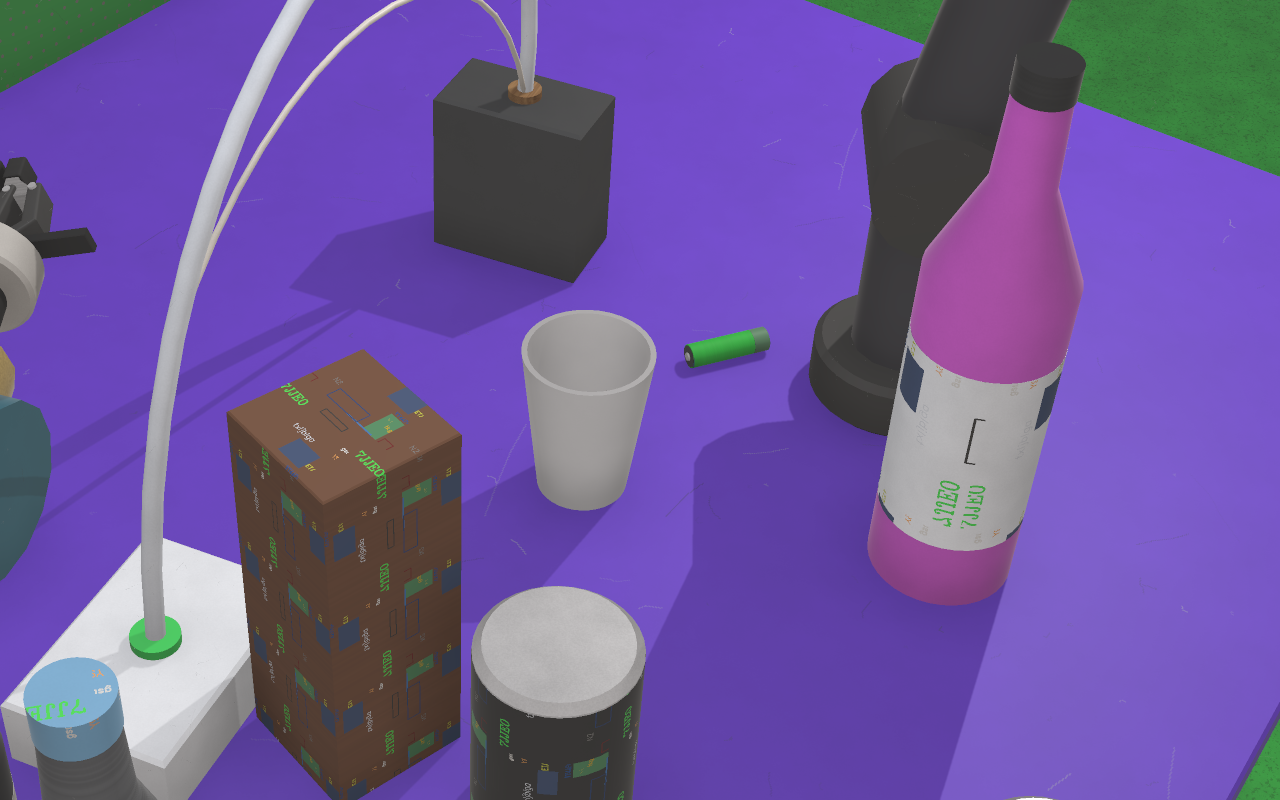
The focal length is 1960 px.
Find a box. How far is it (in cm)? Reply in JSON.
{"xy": [351, 571], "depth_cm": 80.2}
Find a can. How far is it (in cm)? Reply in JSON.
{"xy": [555, 698], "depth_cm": 80.7}
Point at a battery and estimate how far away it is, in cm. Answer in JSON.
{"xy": [726, 347], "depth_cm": 114.3}
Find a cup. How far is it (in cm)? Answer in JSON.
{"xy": [581, 422], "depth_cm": 99.8}
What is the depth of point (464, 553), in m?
1.02
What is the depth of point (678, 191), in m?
1.28
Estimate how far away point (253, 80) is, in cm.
82.2
